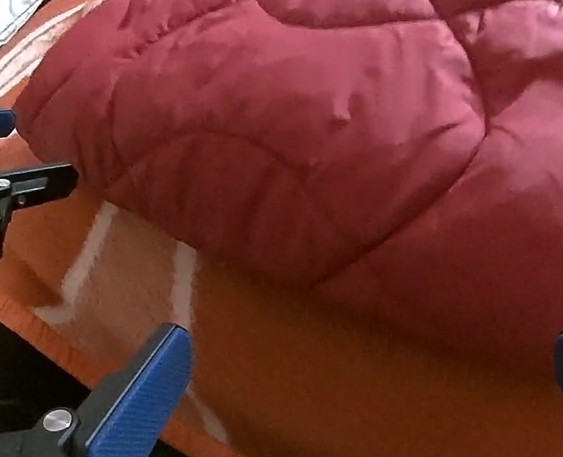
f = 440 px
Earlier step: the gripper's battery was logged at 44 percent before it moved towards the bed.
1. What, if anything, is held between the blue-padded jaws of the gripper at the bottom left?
Nothing visible
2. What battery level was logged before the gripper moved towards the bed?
The battery level was logged at 44 percent.
3. I'd like to know how much farther the spot at pixel (69, 371) is than the spot at pixel (270, 97) from where the camera is.
approximately 0.135 m
4. Please report the distance between the lens and the spot at pixel (311, 77).
approximately 0.181 m
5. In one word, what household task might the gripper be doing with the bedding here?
Bedmaking
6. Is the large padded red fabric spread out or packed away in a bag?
It is spread out over the surface beneath it.
7. distance from camera to the spot @ (29, 0)?
approximately 0.656 m
8. How far away does the spot at pixel (324, 6) sit from the point where this was shot?
approximately 0.206 m
